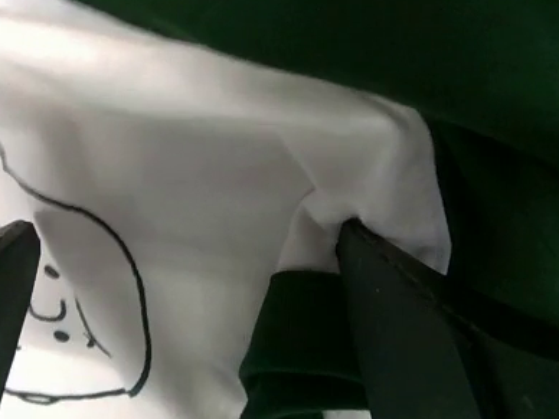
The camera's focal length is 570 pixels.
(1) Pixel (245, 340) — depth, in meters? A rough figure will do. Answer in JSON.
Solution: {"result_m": 0.17}
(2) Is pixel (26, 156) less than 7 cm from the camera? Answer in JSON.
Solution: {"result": false}
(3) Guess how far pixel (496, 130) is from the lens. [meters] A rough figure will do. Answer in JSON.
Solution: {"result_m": 0.13}
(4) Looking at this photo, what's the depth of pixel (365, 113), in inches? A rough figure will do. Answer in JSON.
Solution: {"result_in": 5}
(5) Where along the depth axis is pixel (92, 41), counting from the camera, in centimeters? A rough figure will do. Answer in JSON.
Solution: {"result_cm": 13}
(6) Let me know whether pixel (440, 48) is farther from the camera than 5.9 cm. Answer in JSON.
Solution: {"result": true}
